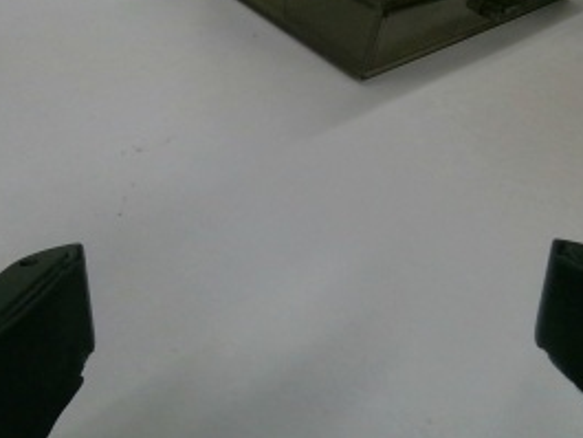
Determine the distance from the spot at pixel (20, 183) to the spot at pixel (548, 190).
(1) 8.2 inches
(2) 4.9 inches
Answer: 1
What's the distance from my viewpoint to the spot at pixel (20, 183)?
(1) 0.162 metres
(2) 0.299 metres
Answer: 1
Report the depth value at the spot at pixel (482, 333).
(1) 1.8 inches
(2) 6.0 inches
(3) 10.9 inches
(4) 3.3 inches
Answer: 2
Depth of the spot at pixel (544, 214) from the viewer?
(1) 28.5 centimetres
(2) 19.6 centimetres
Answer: 2
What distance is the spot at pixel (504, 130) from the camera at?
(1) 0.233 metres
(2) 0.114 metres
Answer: 1
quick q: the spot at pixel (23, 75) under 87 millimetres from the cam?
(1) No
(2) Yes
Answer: 1
